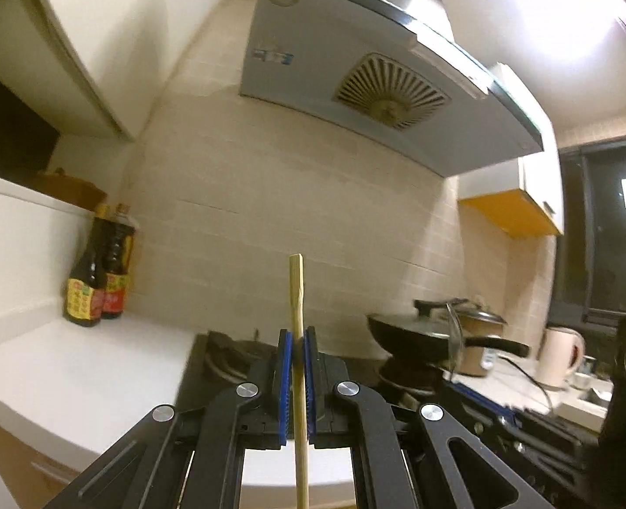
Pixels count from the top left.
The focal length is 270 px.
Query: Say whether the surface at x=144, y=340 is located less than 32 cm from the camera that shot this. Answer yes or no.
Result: no
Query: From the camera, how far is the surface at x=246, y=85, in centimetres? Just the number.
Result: 71.7
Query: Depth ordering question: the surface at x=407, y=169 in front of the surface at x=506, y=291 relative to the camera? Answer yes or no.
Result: yes
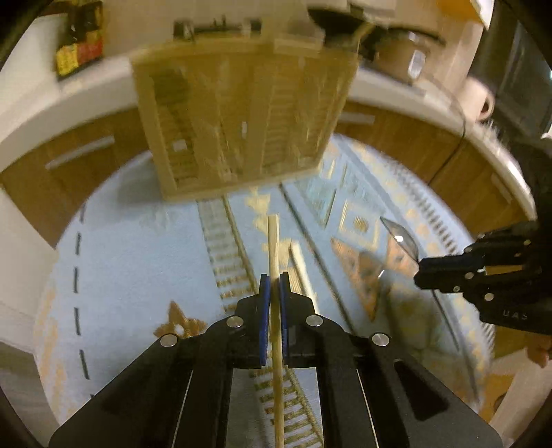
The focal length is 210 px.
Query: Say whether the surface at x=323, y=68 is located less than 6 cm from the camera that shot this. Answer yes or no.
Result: no
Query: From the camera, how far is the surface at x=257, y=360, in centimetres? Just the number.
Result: 6.2
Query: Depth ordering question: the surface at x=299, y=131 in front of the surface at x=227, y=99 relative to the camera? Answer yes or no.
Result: no
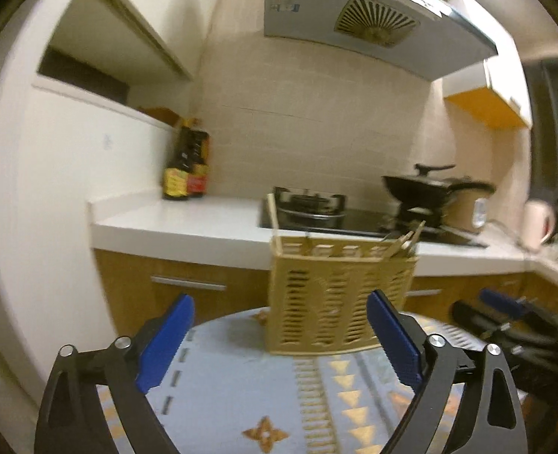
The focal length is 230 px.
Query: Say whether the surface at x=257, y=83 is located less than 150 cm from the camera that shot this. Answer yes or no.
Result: yes
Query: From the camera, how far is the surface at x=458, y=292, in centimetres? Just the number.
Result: 44.9
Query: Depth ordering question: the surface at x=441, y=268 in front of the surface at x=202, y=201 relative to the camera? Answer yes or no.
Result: yes
